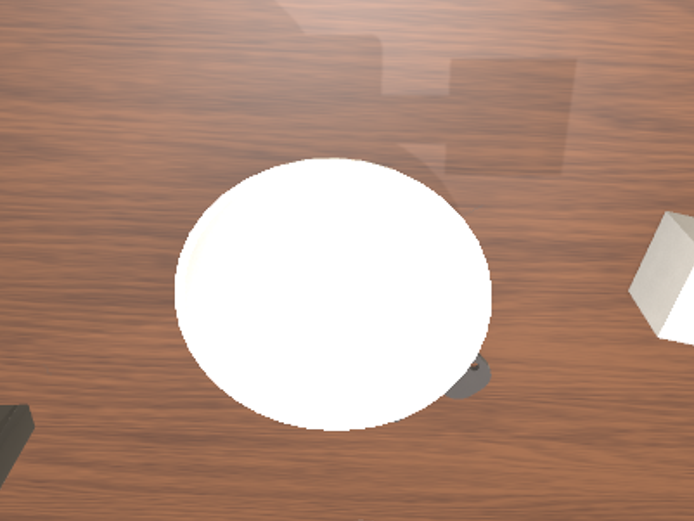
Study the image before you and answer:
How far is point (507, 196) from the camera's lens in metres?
0.261

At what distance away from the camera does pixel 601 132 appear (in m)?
0.248

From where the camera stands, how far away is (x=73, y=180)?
10.33 inches

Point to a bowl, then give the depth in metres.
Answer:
(333,295), 0.278 metres

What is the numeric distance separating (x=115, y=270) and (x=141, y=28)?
93 millimetres

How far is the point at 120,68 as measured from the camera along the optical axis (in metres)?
0.243

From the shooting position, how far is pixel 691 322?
243 mm

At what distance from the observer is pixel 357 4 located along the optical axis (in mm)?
231

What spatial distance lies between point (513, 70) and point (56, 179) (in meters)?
0.166

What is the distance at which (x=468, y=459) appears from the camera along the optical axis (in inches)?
12.64

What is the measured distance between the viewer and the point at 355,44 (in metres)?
0.237

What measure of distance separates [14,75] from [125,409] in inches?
5.67

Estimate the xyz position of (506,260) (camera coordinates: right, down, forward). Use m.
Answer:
(0.061, 0.000, 0.273)

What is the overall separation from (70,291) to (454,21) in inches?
6.96

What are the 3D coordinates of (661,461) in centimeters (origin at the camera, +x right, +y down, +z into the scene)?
(14.1, 9.0, 31.9)
